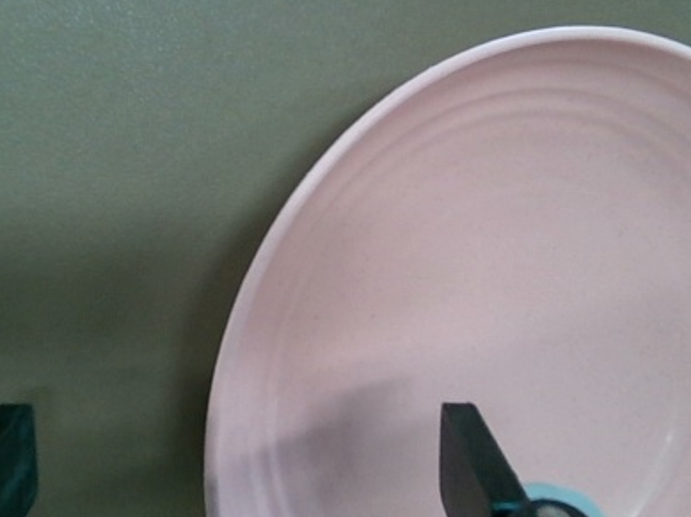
| the pink plate at (579, 235) left/right of gripper | Right. |
| the pink plate at (579, 235) ahead of fingertips along the gripper's axis | 1.4 in. |
